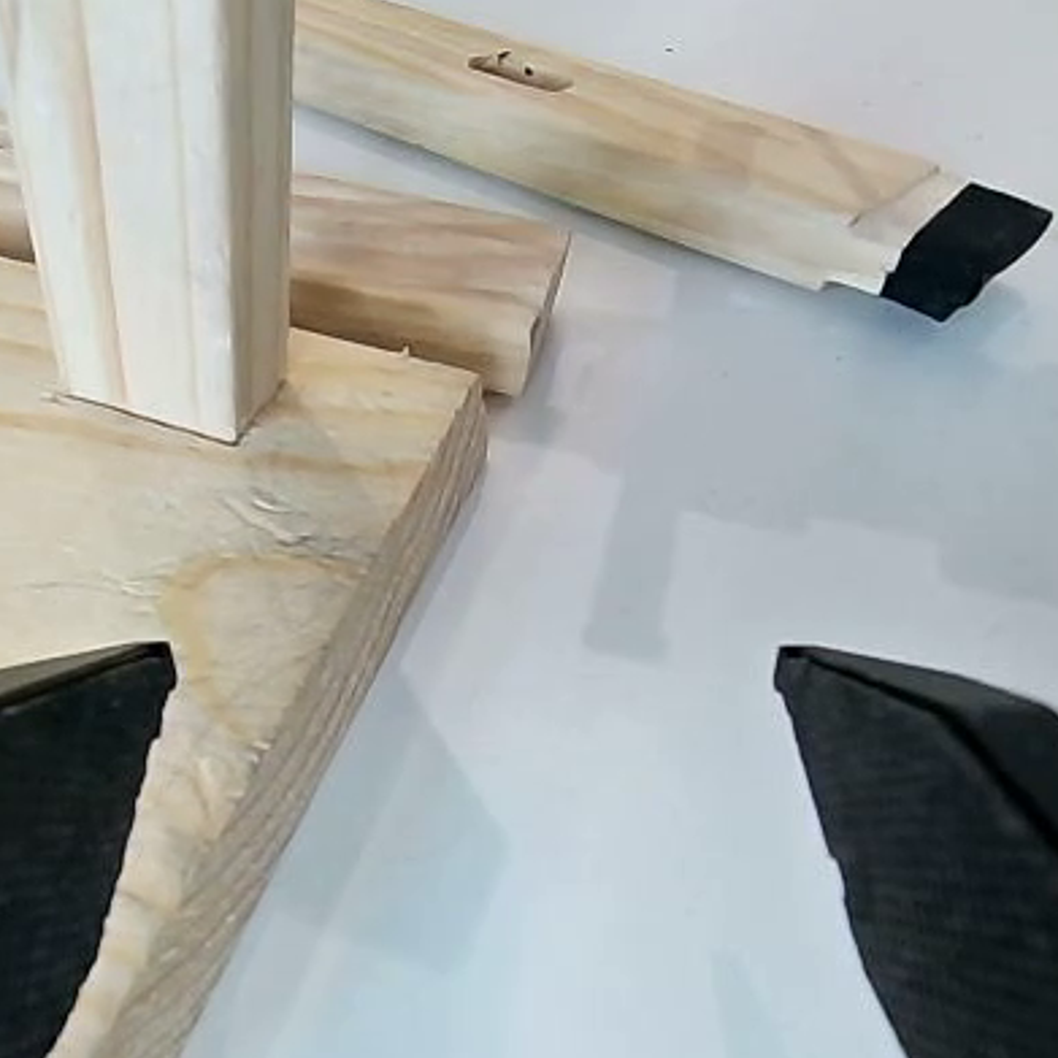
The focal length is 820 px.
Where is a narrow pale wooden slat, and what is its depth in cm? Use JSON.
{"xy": [150, 20], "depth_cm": 10.1}
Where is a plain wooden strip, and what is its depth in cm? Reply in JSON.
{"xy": [791, 201], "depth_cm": 18.7}
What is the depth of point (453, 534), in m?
0.162
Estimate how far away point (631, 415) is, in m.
0.178
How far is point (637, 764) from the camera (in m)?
0.133
